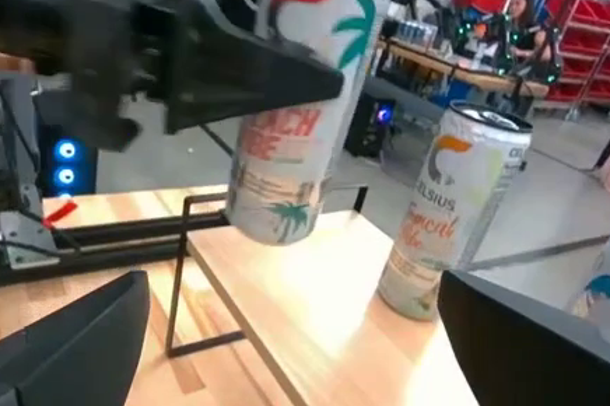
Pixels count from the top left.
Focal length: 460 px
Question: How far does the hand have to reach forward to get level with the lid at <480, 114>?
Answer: 20.2 cm

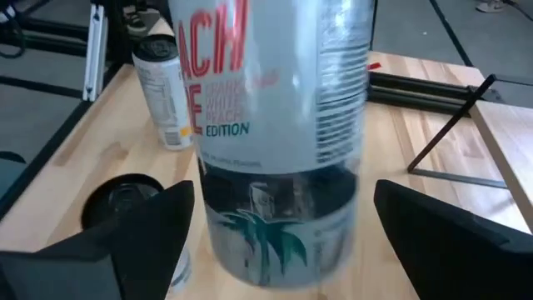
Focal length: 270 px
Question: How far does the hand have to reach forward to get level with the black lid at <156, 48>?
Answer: 22.4 cm

